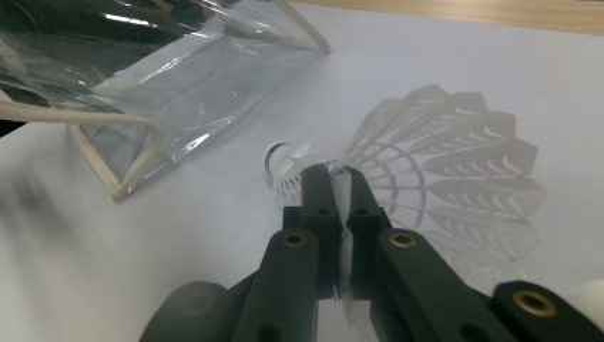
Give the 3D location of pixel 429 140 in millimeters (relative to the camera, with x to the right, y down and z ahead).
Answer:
(61, -14, 148)

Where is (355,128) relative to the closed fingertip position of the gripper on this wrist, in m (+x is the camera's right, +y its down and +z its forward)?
(0.032, -0.038, 0.120)

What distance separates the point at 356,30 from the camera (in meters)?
0.339

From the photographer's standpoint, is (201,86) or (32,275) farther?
(201,86)

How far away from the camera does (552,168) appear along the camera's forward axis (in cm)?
16.7

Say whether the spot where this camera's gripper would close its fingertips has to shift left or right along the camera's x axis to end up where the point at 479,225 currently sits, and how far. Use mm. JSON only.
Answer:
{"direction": "right", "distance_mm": 66}

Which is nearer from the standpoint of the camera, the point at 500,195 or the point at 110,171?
the point at 500,195

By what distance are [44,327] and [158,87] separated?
272mm

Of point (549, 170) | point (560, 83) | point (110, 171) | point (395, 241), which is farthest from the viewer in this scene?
point (110, 171)

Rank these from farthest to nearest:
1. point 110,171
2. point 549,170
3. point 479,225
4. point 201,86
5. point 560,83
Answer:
point 201,86 > point 110,171 > point 560,83 > point 549,170 > point 479,225

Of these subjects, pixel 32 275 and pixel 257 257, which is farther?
pixel 32 275

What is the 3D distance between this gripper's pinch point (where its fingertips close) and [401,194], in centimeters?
4.9

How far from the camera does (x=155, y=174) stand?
259 millimetres

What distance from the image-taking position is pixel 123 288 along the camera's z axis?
0.622 ft

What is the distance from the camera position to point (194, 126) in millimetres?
292

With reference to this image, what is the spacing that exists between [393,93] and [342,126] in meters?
0.052

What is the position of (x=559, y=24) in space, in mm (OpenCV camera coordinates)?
(240, -136, 287)

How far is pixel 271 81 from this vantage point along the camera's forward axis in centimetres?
31.1

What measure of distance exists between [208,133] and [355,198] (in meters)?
0.221

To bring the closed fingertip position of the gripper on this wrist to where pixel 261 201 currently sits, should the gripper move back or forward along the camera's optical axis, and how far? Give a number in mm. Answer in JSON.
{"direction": "forward", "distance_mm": 95}

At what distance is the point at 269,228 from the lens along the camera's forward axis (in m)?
0.190

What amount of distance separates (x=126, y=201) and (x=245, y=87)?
155 mm

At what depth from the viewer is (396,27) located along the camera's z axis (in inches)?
12.58

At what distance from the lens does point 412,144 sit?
149 mm

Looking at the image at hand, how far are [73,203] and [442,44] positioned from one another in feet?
1.152

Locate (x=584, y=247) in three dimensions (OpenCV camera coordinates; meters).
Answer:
(0.127, 0.034, 0.138)

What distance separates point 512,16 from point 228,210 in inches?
13.50
